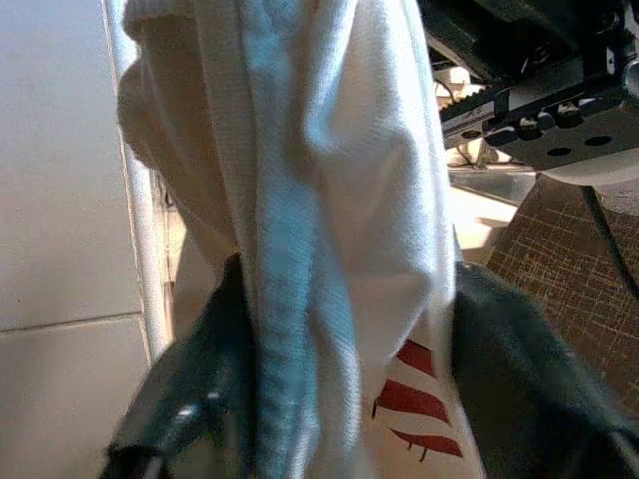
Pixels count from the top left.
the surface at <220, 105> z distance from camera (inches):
2.5
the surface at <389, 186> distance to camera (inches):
2.6
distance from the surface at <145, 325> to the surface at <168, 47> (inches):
7.5
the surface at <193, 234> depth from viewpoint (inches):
3.9
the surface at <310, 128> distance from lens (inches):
2.5
